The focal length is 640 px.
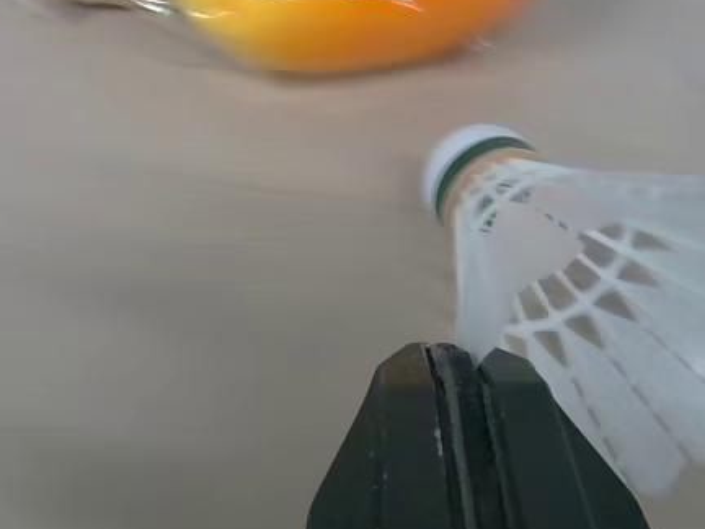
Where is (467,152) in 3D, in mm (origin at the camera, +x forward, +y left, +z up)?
(140, -25, 24)

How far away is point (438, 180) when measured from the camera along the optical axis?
0.476 feet

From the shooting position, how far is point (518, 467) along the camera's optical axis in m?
0.06

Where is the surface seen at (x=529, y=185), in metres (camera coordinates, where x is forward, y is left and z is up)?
(0.136, -0.038, 0.017)

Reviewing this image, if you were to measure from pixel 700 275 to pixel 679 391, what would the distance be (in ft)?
0.09

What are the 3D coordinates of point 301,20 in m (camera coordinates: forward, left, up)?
(0.193, 0.015, 0.071)

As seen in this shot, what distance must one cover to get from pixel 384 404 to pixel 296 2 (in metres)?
0.15

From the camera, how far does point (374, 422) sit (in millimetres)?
70

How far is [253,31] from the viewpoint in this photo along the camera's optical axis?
19.7 centimetres

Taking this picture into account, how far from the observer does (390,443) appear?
0.07 m

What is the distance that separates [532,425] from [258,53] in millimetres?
164

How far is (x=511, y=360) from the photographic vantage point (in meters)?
0.08

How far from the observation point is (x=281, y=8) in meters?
0.19

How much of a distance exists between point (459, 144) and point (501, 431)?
91mm

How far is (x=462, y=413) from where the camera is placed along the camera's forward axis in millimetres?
69

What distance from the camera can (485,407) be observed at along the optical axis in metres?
0.07

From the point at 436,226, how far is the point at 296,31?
0.08m
